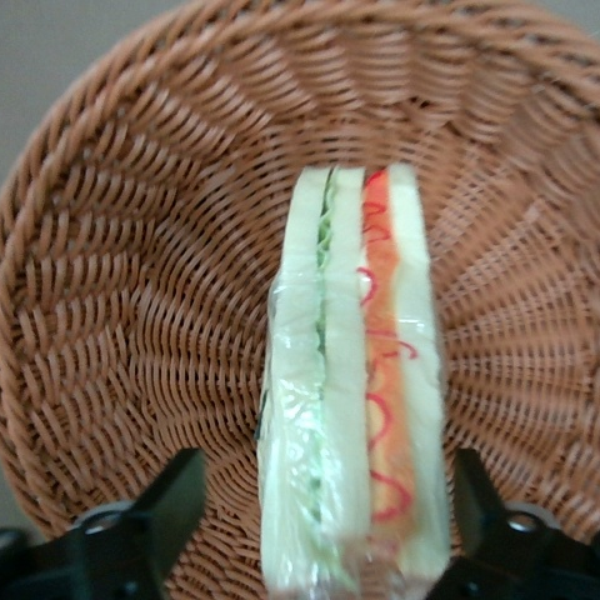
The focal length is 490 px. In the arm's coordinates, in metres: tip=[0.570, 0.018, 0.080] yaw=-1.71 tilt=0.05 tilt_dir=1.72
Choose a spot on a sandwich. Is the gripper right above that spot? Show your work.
Sandwich: at (354, 400)
Going straight down, the gripper lands at: (332, 461)
Offset right in the image ≈ 0.010 m
Offset up in the image ≈ 0.031 m
Image right, in the arm's axes = (cos(yaw), sin(yaw)) = (cos(-1.71), sin(-1.71)) = (-0.139, -0.990)
Image up, in the arm's axes = (-sin(yaw), cos(yaw)) = (0.990, -0.139)
Move = offset right × image right + offset up × image up = 0.010 × (-0.139, -0.990) + 0.031 × (0.990, -0.139) = (0.029, -0.014) m
Target = tip + move = (0.570, 0.018) + (0.029, -0.014) = (0.599, 0.004) m
Distance to move = √(0.029² + (-0.014)²) = 0.032 m
Lined up (within 0.02 m)? 0.032 ≥ 0.02, so no
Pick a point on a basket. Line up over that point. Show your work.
Basket: at (116, 314)
Going straight down, the gripper lands at: (332, 461)
Offset right in the image ≈ -0.105 m
Offset up in the image ≈ 0.039 m
Image right, in the arm's axes = (cos(yaw), sin(yaw)) = (cos(-1.71), sin(-1.71)) = (-0.139, -0.990)
Image up, in the arm's axes = (-sin(yaw), cos(yaw)) = (0.990, -0.139)
Move = offset right × image right + offset up × image up = -0.105 × (-0.139, -0.990) + 0.039 × (0.990, -0.139) = (0.053, 0.099) m
Target = tip + move = (0.570, 0.018) + (0.053, 0.099) = (0.623, 0.117) m
Distance to move = √(0.053² + 0.099²) = 0.112 m
Lined up already (within 0.02 m)? 0.112 ≥ 0.02, so no
